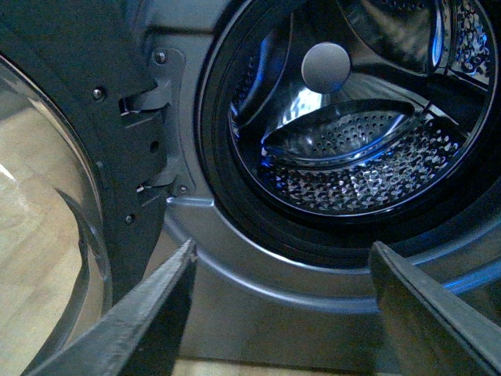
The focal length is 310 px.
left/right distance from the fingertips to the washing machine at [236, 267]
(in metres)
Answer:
Taken left-right from the claw, the washing machine at [236, 267] is located 0.029 metres to the left.
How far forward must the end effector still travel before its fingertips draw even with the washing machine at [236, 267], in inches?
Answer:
In the gripper's forward direction, the gap from the tips to the washing machine at [236, 267] measures 9.3 inches.
